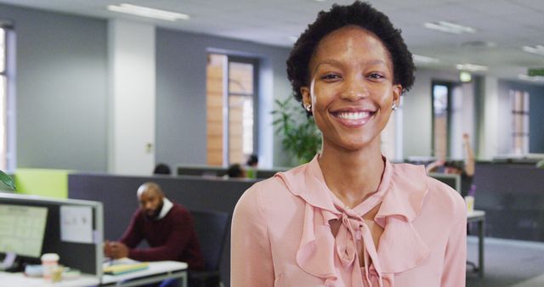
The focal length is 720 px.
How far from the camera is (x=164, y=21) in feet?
29.7

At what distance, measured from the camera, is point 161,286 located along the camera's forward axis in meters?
4.18

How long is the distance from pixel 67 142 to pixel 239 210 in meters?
8.00

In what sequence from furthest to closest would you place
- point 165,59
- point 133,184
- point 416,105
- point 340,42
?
point 416,105 > point 165,59 > point 133,184 > point 340,42

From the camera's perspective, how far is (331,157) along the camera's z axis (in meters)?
1.12

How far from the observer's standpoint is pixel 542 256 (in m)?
7.95

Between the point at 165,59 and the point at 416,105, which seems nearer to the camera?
the point at 165,59

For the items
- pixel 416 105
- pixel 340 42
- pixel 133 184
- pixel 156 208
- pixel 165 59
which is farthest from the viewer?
pixel 416 105

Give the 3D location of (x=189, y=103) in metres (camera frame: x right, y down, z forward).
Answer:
(-1.17, -0.57, 10.10)

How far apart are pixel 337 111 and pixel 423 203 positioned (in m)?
0.20

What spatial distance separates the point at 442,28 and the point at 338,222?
887 cm

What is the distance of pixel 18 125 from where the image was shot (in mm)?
8180

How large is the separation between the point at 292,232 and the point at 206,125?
368 inches

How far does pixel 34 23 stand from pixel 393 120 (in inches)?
325

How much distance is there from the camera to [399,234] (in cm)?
106

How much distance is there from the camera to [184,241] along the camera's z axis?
4.30 metres

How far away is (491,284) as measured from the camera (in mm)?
6426

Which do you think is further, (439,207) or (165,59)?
(165,59)

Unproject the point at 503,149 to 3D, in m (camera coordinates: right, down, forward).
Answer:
(5.84, 0.16, 18.05)

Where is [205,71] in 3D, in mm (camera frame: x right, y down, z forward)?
(-959, -1032, 10289)

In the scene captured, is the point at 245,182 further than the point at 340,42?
Yes

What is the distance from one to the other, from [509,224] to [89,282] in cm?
643

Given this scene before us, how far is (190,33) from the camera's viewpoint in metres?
10.0
